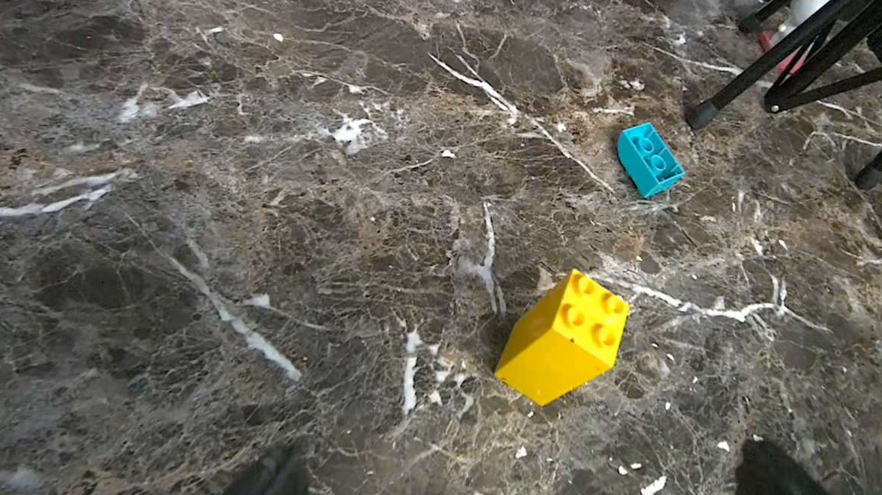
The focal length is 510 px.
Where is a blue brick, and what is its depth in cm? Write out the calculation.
Position in the image: (649, 163)
Edge pixels: (629, 128), (666, 188)
Span in the image = √((666 - 629)² + (188 - 128)²) = 70 px
True span ≈ 5.3 cm
Depth = focal length · true span / span in the image = 510 · 5.3 / 70 = 38.6 cm
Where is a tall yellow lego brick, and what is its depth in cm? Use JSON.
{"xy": [563, 342], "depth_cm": 22.2}
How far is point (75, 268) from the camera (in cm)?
23.1
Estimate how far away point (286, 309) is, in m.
0.255
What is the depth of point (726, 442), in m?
0.309
